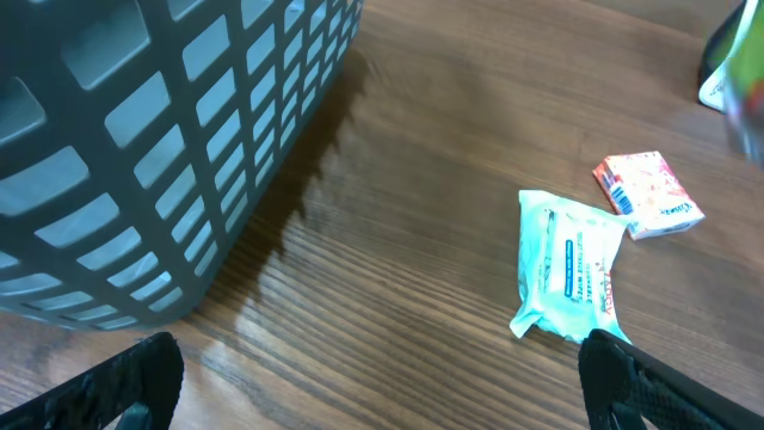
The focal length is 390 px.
(1) which way to nudge the arm for the small red-and-white box near (648, 195), left or right
Solution: From what I can see, right.
(2) What's the distance from my viewpoint to the small red-and-white box near (648, 195)?
Solution: Looks like 32 centimetres.
